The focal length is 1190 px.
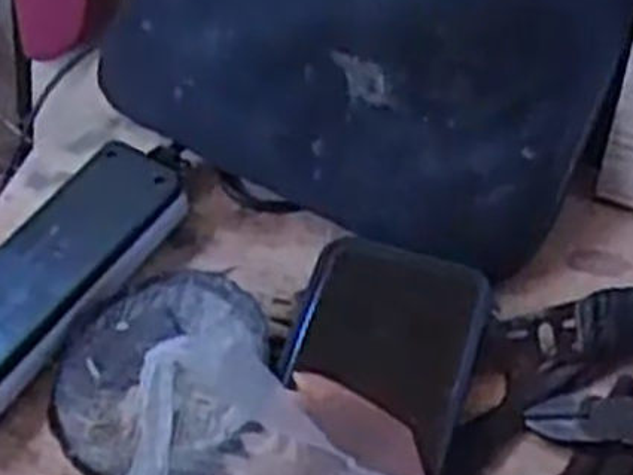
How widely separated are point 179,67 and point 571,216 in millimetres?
206

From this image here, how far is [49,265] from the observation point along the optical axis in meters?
0.556

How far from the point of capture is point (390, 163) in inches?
22.06

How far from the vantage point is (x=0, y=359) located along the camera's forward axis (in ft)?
1.732

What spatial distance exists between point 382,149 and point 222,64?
89mm

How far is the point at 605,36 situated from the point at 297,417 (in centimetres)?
22.0

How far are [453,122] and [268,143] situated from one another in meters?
0.089

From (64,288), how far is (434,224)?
0.560ft

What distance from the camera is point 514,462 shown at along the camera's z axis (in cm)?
51.4

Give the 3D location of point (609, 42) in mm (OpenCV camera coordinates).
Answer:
(134, -89, 532)

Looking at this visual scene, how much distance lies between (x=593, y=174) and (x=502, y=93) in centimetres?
10.0

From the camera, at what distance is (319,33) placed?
0.558 m

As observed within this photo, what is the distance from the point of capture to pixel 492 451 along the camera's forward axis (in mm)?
514

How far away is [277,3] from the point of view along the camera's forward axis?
56.2 cm

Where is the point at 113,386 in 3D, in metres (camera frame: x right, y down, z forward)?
(-0.087, 0.064, 0.527)

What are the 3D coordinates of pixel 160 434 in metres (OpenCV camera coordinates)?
(-0.055, 0.070, 0.434)

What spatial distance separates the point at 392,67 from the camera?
0.552 meters

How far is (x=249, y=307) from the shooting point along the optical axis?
0.529m
